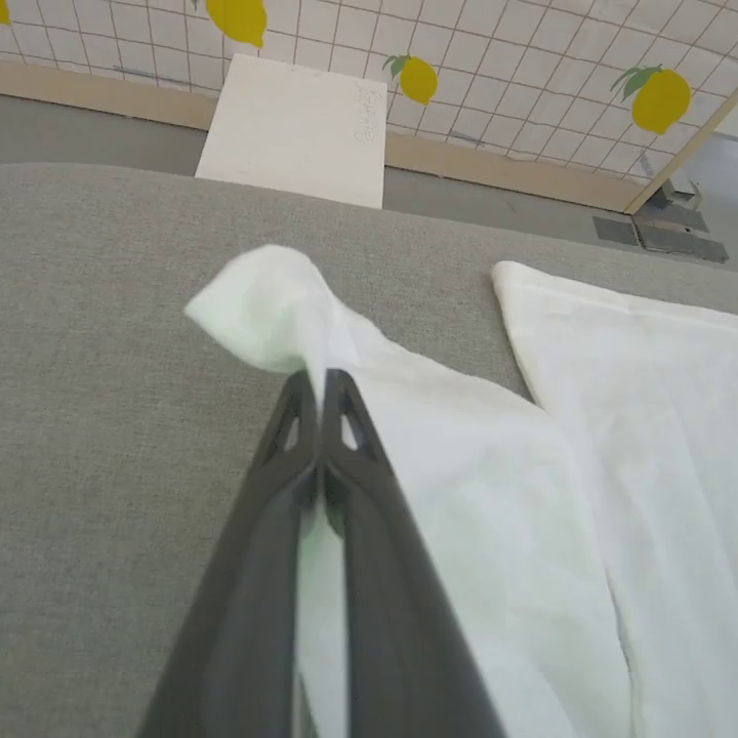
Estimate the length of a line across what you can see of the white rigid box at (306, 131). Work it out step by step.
True span: about 22.1 cm
Endpoints: (215, 115), (384, 145)
Span in the image = sqrt((384 - 215)^2 + (145 - 115)^2) = 172 px
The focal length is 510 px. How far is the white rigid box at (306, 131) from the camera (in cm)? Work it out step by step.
Depth = focal length * true span / span in the image = 510 * 22.1 / 172 = 65.5 cm
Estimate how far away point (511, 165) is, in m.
0.811
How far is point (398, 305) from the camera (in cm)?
26.1
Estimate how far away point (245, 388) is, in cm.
22.9
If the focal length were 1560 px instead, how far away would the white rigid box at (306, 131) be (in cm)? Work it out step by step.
Depth = focal length * true span / span in the image = 1560 * 22.1 / 172 = 200.4 cm
